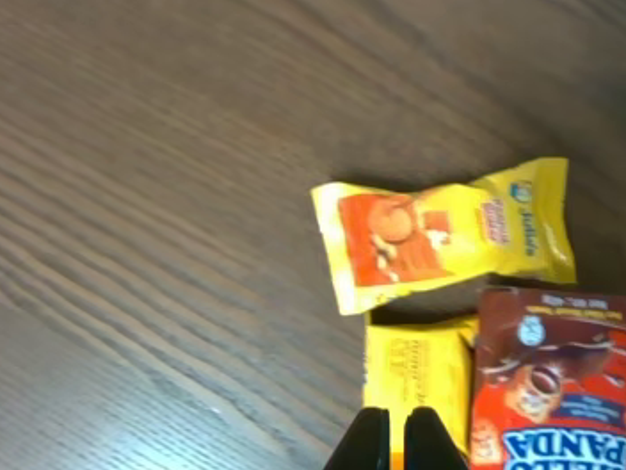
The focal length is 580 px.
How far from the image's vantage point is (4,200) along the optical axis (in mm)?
323

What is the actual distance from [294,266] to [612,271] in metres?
0.170

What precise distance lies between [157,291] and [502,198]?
0.182 meters

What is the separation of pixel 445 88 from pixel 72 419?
25.9cm

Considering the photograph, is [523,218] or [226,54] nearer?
[523,218]

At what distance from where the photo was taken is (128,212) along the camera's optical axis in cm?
31.7

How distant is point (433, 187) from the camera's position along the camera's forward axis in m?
0.283

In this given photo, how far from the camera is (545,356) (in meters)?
0.251

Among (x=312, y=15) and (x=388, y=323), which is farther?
(x=312, y=15)

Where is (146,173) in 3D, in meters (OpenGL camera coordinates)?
(-0.086, 0.032, -0.319)

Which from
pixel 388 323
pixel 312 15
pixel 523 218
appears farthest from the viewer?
pixel 312 15

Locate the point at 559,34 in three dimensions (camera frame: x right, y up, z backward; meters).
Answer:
(0.139, 0.113, -0.309)

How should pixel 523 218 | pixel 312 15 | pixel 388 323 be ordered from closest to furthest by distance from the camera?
pixel 523 218 → pixel 388 323 → pixel 312 15

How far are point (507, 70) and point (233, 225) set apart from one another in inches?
6.76

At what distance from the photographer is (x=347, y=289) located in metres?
0.289

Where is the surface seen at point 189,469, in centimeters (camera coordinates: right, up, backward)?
(-6.1, -11.7, -30.0)

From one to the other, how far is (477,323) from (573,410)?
6.0 centimetres

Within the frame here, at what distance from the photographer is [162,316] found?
31.0 cm

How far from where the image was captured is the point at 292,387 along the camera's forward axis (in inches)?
11.81

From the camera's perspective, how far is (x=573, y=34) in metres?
0.308

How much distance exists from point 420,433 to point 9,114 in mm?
317

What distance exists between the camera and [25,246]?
1.049ft
